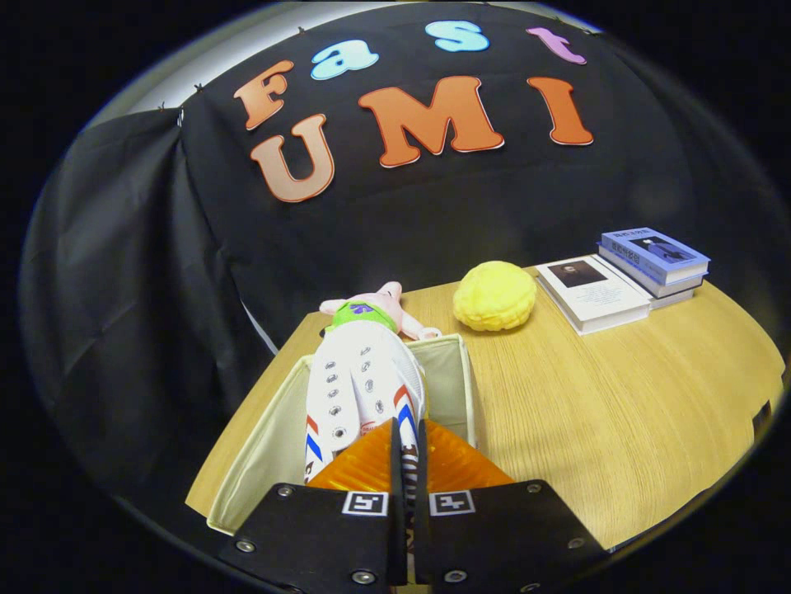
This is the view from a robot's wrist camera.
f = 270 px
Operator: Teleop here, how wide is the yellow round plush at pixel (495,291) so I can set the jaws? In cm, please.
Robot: About 14.9 cm
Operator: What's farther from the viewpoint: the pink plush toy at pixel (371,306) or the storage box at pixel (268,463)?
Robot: The pink plush toy
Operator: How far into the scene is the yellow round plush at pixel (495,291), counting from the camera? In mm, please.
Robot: About 449 mm
